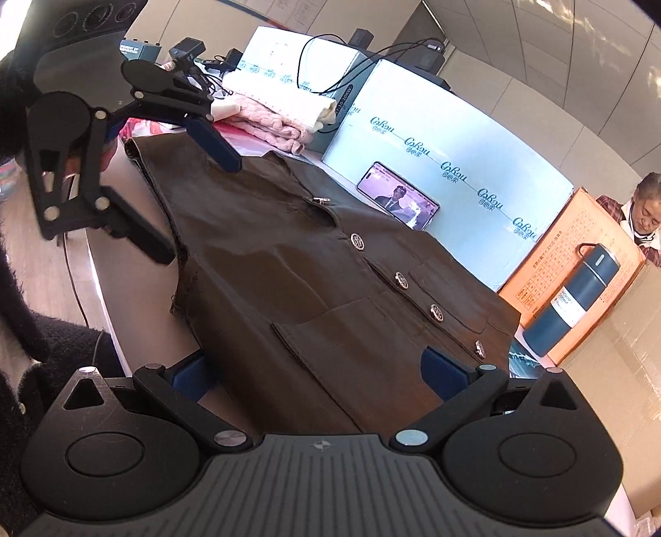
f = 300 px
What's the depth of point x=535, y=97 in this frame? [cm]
285.8
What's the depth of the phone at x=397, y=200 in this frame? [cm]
58.5
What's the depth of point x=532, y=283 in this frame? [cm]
49.6
